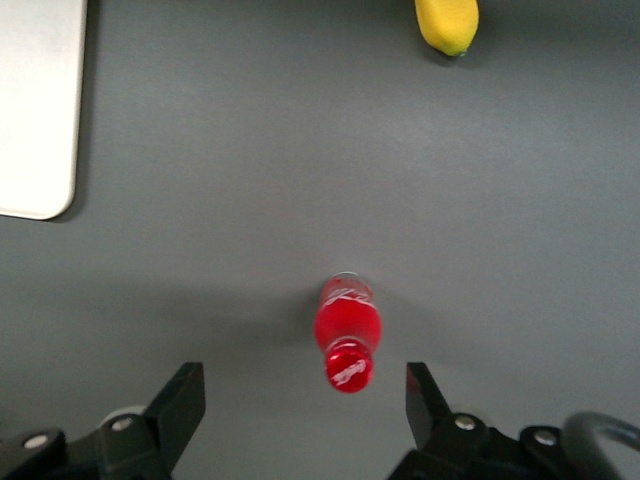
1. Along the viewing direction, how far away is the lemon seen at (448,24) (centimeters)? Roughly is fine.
Depth: 34 cm.
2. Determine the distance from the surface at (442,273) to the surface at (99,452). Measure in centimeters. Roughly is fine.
Somewhere around 35 cm.
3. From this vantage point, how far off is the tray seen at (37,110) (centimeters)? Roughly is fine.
The camera is 39 cm from the tray seen at (37,110).
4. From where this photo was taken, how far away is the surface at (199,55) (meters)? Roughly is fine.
Roughly 0.39 m.
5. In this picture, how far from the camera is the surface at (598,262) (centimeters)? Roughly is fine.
The depth is 39 cm.
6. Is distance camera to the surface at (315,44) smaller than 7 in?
no
